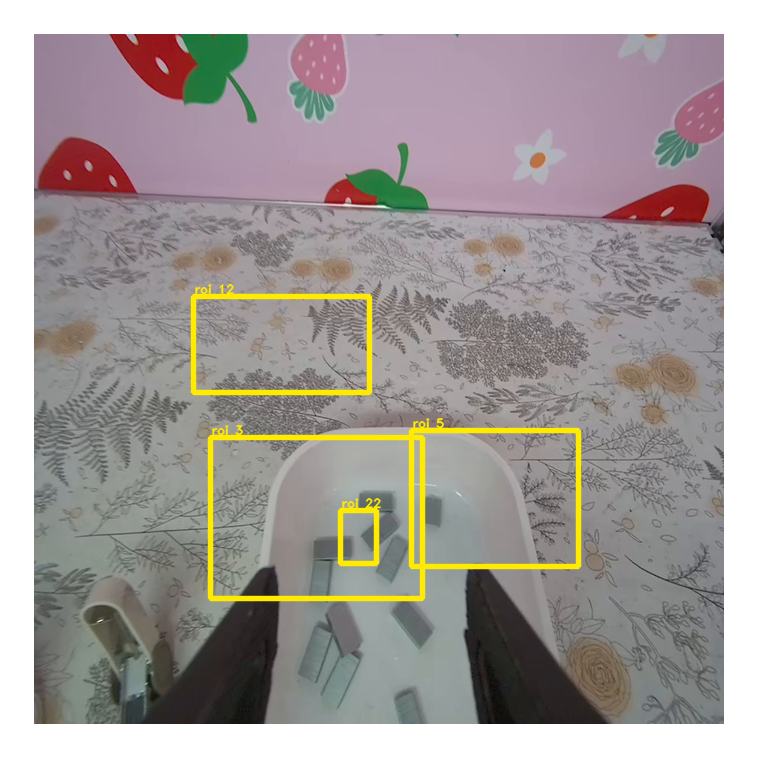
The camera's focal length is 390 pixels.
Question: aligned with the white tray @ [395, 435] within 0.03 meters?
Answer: no

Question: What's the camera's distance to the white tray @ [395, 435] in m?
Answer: 0.272 meters

